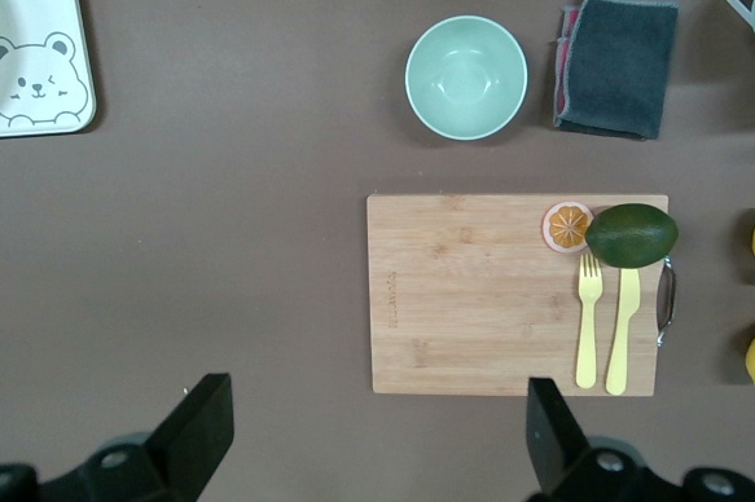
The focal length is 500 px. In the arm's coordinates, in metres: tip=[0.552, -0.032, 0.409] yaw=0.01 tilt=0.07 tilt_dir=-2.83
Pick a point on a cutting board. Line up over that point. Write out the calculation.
Cutting board: pixel (475, 308)
Where the gripper would land: (428, 210)
Offset right in the image ≈ 0.053 m
Offset up in the image ≈ -0.114 m
Image right, in the arm's axes = (cos(yaw), sin(yaw)) = (cos(0.01), sin(0.01)) = (1.000, 0.010)
Image up, in the arm's axes = (-sin(yaw), cos(yaw)) = (-0.010, 1.000)
Move = offset right × image right + offset up × image up = 0.053 × (1.000, 0.010) + (-0.114) × (-0.010, 1.000) = (0.054, -0.113) m
Goal = tip + move = (0.552, -0.032) + (0.054, -0.113) = (0.606, -0.145) m
Distance to move = √(0.054² + (-0.113)²) = 0.125 m
Already lined up (within 0.02 m)? 0.125 ≥ 0.02, so no
